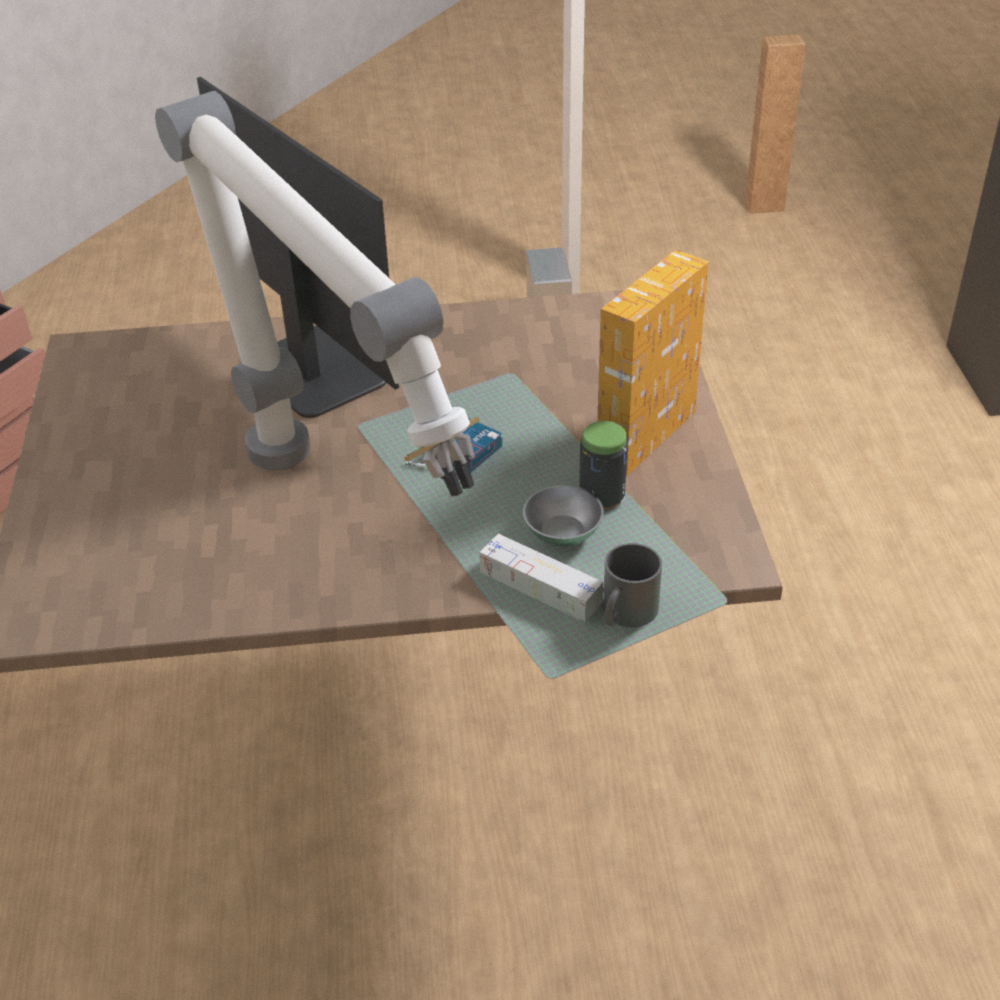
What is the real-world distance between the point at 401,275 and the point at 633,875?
2142 mm

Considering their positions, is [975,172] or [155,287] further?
[975,172]

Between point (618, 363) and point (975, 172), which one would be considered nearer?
point (618, 363)

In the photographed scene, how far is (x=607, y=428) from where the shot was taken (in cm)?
197.9

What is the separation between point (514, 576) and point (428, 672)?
1.036m

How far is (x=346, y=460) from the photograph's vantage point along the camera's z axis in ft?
7.001

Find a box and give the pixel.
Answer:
[541,577]

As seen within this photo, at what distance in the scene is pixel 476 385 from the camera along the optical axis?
2.272m

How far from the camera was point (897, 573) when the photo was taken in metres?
3.072

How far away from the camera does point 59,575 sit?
1.954m

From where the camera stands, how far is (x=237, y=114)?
6.936 ft

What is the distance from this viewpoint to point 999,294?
3365 millimetres

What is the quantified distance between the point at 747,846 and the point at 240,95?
3.241m

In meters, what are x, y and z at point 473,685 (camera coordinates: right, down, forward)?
(-0.055, 0.388, 2.852)

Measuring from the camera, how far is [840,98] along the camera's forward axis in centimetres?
489.1

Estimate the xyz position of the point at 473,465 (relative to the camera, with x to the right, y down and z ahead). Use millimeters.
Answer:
(-41, -53, 2098)

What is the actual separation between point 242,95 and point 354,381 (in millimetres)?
2763

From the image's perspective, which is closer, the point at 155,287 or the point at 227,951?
the point at 227,951
